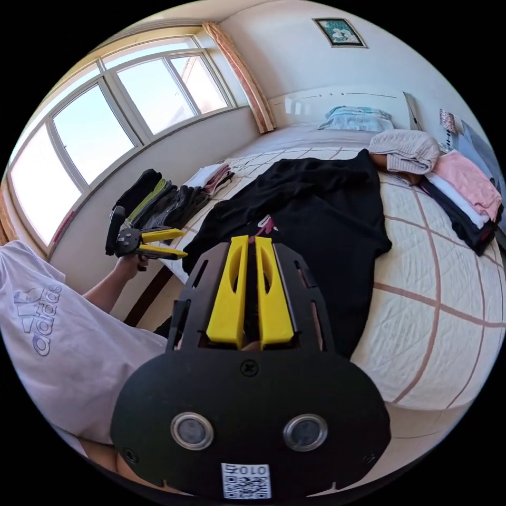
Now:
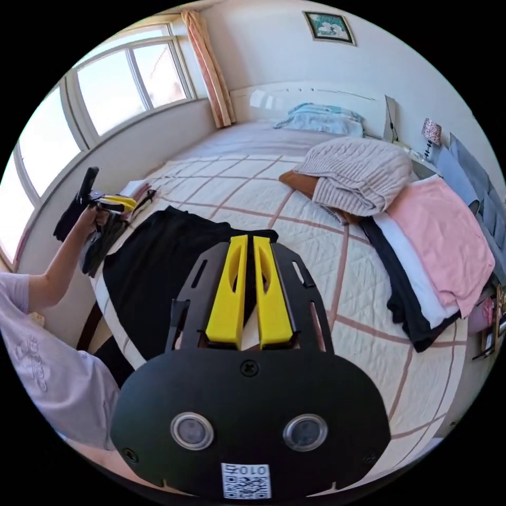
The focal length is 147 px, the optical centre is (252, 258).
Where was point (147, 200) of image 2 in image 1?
[227, 179]
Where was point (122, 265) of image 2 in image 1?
[222, 221]
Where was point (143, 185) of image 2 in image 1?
[222, 166]
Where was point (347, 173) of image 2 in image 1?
[404, 150]
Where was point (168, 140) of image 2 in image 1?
[220, 143]
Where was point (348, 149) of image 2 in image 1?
[398, 137]
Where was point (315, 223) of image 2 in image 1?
[392, 184]
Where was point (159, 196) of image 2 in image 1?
[239, 178]
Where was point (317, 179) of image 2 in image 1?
[386, 156]
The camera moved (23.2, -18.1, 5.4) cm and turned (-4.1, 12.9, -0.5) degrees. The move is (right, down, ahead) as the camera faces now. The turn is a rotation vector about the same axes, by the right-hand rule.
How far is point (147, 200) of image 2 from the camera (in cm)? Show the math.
In image 1: (227, 179)
Lens distortion: too large to triangulate
Depth by eye ≈ 58.3 cm
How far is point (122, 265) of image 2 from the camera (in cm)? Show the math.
In image 1: (222, 221)
Lens distortion: too large to triangulate
Depth by eye ≈ 37.5 cm
